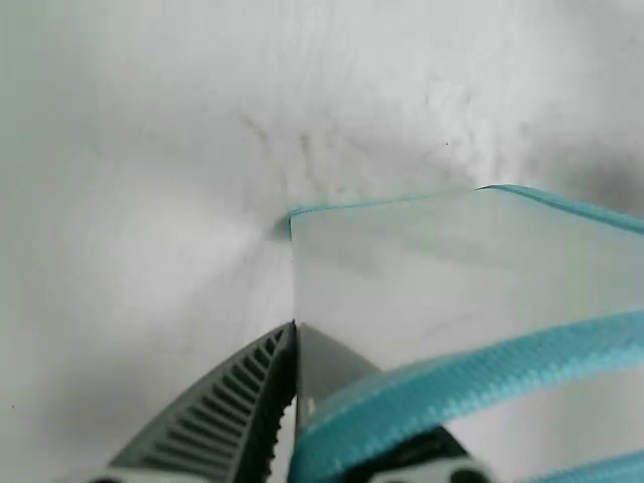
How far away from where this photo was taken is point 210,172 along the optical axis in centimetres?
26.7

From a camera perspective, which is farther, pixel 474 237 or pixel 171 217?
pixel 171 217

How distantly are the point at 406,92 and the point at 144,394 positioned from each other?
0.775 feet

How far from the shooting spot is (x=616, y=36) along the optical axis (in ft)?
0.865

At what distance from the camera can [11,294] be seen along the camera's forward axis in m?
0.270

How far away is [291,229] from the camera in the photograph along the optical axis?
26.7 centimetres

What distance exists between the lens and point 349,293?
7.64 inches

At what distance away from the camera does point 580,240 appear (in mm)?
197

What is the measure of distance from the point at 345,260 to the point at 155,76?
0.164 metres

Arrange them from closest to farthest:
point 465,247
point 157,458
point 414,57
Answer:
point 157,458 < point 465,247 < point 414,57

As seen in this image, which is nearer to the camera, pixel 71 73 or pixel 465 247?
pixel 465 247

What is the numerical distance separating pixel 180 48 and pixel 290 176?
0.318ft

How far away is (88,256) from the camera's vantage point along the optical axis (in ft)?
0.883

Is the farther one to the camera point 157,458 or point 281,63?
point 281,63

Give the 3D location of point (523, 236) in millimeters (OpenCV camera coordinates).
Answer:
(87, -2, 197)

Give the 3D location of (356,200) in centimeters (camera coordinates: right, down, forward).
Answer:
(2.0, -2.5, 26.7)

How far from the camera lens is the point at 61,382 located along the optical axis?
0.893 ft

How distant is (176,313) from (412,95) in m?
0.189

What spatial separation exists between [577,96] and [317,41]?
0.505 ft

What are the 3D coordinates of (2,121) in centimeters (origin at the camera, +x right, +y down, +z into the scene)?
(-18.8, -7.1, 26.7)

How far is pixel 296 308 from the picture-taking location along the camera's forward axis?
23.1 cm

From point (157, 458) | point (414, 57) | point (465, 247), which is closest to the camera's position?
point (157, 458)

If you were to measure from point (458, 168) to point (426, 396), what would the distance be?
0.722 feet
